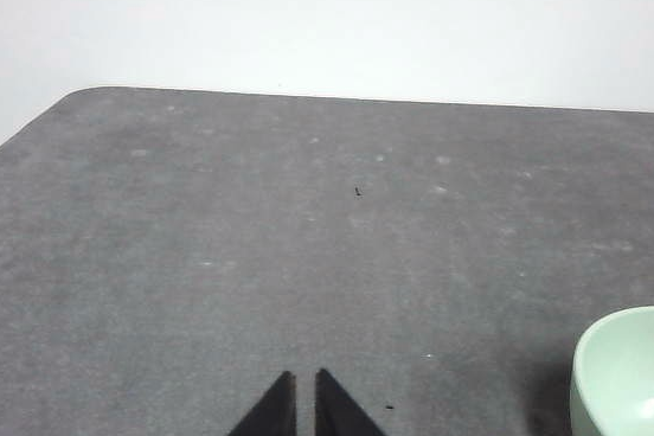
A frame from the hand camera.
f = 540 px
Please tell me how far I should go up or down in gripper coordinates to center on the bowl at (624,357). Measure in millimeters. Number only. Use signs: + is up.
-62
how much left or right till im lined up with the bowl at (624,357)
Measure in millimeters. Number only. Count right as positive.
149
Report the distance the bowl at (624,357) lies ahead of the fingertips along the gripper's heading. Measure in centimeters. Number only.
11.7
